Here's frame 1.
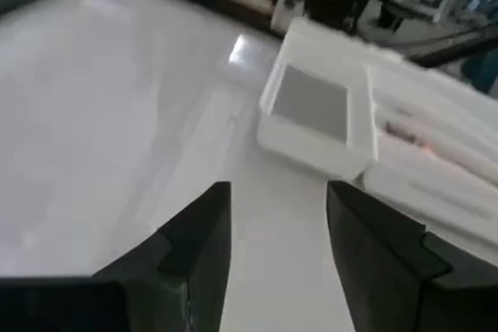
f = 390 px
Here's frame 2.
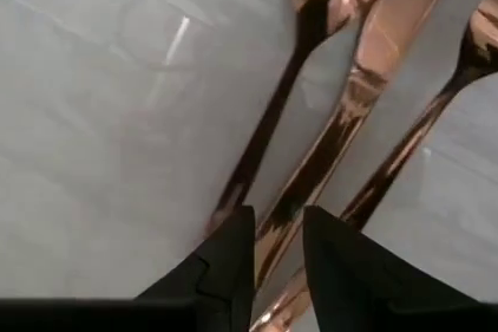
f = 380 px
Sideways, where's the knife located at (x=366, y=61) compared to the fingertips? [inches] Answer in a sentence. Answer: The left/right displacement of the knife located at (x=366, y=61) relative to the tool tip is 1.1 inches right.
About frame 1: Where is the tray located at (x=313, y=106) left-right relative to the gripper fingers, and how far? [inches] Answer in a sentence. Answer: In the left-right direction, the tray located at (x=313, y=106) is displaced from the claw by 2.7 inches right.
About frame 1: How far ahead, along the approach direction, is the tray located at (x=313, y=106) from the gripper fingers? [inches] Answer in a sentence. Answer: Moving straight along its axis, the tool tip reaches the level of the tray located at (x=313, y=106) after 15.2 inches.
